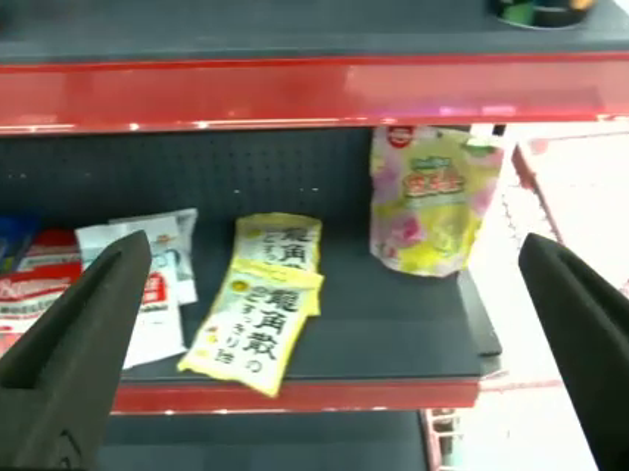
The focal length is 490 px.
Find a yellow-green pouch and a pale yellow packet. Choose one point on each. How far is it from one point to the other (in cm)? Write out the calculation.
Yellow-green pouch: at (430, 199), depth ≈ 64.5 cm
Pale yellow packet: at (267, 300), depth ≈ 65.3 cm
Difference across the image ≈ 25.6 cm
Depth difference = 65.3 - 64.5 = 0.8 cm
Straight-line distance = √(difference across the image² + depth difference²) = √(25.6² + 0.8²) = 25.6 cm
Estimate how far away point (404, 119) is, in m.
0.299
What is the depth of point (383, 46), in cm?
27.4
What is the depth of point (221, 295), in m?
0.663
